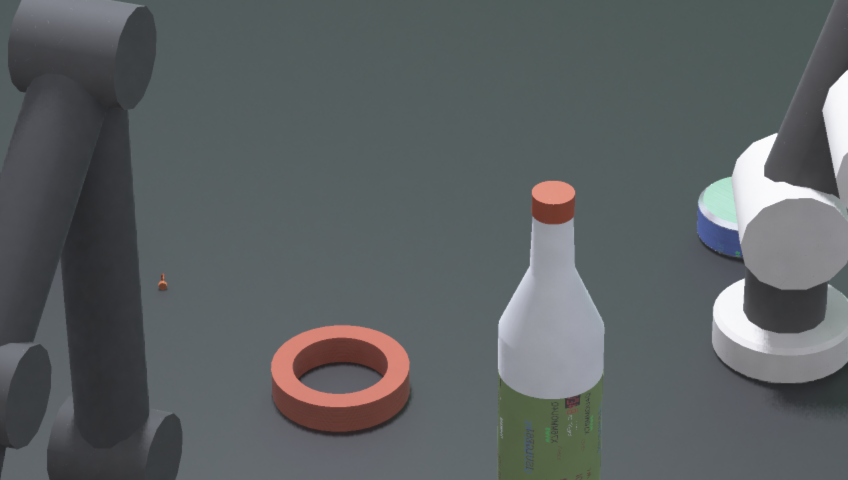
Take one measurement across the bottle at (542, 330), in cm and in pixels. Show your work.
True size: about 7.5 cm
Opposite edges: (498, 330), (603, 330)
Apparent size = 603 - 498 = 105 px
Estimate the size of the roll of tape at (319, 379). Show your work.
True size: about 10.7 cm
Opposite edges: (272, 382), (408, 374)
Apparent size = sqrt((408 - 272)^2 + (382 - 374)^2) = 136 px
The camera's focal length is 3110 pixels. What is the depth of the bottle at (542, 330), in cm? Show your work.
Distance from the camera = focal length * true size / apparent size = 3110 * 7.5 / 105 = 222.1 cm
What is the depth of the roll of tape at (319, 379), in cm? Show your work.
Distance from the camera = focal length * true size / apparent size = 3110 * 10.7 / 136 = 244.7 cm
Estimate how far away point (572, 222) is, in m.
2.174
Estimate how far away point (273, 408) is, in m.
2.463
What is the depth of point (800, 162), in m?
2.396
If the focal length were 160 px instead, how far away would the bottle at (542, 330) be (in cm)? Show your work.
Distance from the camera = focal length * true size / apparent size = 160 * 7.5 / 105 = 11.4 cm
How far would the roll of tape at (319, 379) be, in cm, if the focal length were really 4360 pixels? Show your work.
Distance from the camera = focal length * true size / apparent size = 4360 * 10.7 / 136 = 343.0 cm
